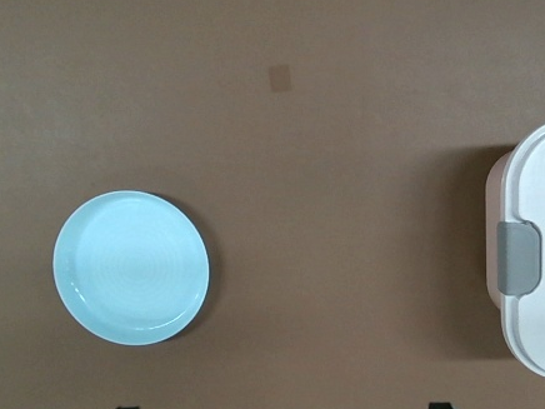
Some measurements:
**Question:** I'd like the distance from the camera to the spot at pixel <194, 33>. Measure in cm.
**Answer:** The spot at pixel <194, 33> sits about 57.3 centimetres away.

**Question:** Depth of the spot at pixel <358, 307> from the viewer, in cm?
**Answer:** Around 57.5 centimetres.

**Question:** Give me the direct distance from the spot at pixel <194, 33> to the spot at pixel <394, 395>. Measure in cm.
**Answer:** Somewhere around 49.4 centimetres.

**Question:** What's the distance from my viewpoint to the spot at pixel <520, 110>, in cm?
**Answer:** 53.5 centimetres from the camera.

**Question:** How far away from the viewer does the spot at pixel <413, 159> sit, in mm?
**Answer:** Somewhere near 554 millimetres.

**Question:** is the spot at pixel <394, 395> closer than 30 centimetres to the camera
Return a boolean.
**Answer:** False

